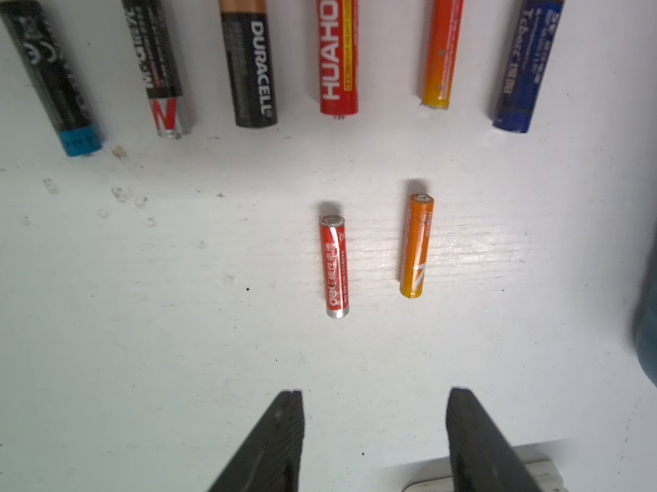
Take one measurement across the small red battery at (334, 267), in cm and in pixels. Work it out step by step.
Actual size: about 4.4 cm
Endpoints: (331, 215), (338, 317)
Apparent size = sqrt((338 - 331)^2 + (317 - 215)^2) = 102 px
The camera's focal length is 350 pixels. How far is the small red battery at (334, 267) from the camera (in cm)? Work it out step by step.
Distance = focal length * actual size / apparent size = 350 * 4.4 / 102 = 15.1 cm
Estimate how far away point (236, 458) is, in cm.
7.0
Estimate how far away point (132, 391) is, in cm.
16.1
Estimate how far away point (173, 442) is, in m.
0.177
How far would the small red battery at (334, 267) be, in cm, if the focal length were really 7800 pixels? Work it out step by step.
Distance = focal length * actual size / apparent size = 7800 * 4.4 / 102 = 336.5 cm
